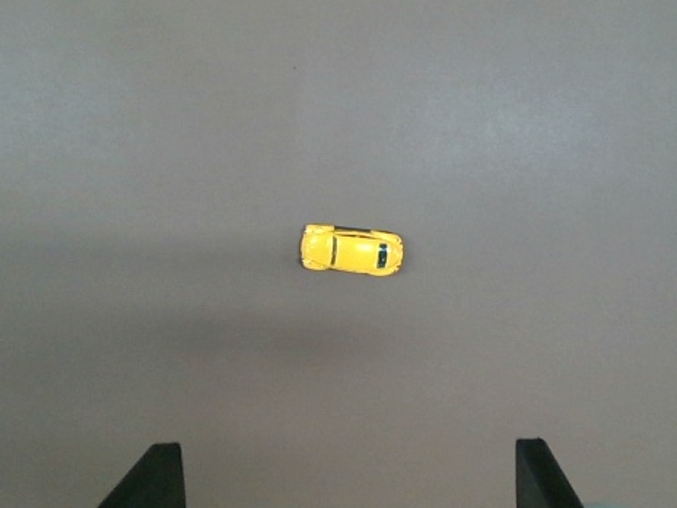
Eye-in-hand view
Distance, the spot at <598, 62> to the spot at <194, 5> (m)? Answer: 0.419 m
Compute the norm of the vector from the spot at <31, 464> to the spot at <126, 155>. Answer in m. Answer: 0.377 m
Does the spot at <83, 194> lie beyond 0.3 m of the camera? Answer: yes
Please estimate how far the spot at <83, 194> lies from the spot at <248, 301>. Answer in m. Answer: 0.212 m
Distance of the spot at <194, 5> from camera < 0.3 m? Answer: no
Camera distance of the spot at <31, 464> (m)? Answer: 0.685 m
Please verify whether the lens is less than 0.34 m from the spot at <598, 62>. Answer: no
